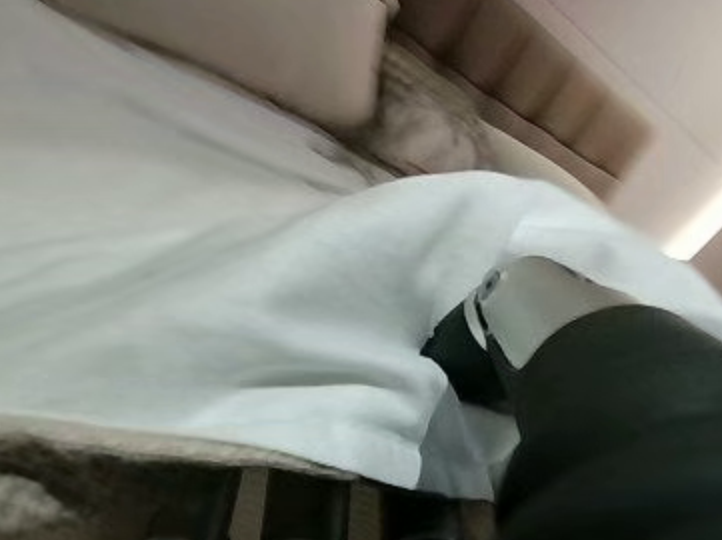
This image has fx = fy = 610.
From the viewpoint of this photo, the surface at (131, 17) is 92.9 centimeters away.
The distance from the camera to the surface at (243, 357) is 10.7 centimeters.
The camera depth at the surface at (379, 91) is 119.5 centimeters.
Of the surface at (11, 135) and the surface at (177, 9), the more distant from the viewpoint is the surface at (177, 9).
The surface at (243, 357) lies at a distance from the surface at (379, 91) of about 114.5 centimeters.
